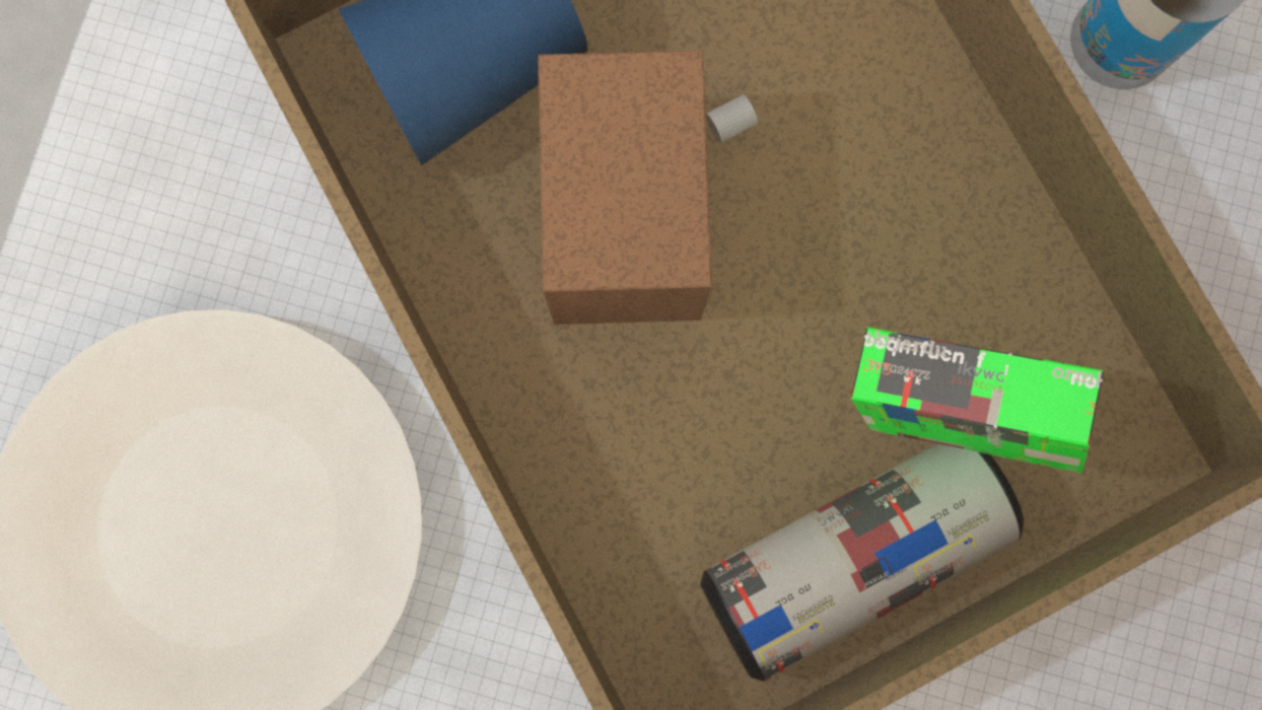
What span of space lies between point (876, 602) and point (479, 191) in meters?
0.259

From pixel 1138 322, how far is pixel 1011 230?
0.232 feet

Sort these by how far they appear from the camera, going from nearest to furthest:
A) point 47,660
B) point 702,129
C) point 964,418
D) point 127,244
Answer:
point 964,418 → point 702,129 → point 47,660 → point 127,244

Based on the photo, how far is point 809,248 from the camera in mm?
646

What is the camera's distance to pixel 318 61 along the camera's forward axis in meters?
0.657

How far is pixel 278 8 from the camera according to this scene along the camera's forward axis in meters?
0.632

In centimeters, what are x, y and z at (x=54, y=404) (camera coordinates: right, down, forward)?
(-25.6, 2.2, 61.7)

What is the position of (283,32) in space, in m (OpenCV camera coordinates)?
(-0.164, -0.153, 0.656)

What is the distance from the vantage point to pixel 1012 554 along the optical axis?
0.628 meters

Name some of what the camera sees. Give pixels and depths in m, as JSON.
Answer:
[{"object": "cap", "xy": [732, 118], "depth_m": 0.639}, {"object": "can", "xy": [862, 556], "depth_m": 0.575}]

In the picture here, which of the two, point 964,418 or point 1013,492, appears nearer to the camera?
point 964,418

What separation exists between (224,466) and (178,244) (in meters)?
0.108

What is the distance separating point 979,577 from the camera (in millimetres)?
626

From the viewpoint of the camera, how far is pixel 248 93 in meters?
0.658

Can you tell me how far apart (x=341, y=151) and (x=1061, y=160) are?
0.329 meters

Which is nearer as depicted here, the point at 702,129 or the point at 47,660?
the point at 702,129

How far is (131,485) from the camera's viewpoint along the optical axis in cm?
63.0

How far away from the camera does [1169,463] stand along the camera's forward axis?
0.633 metres
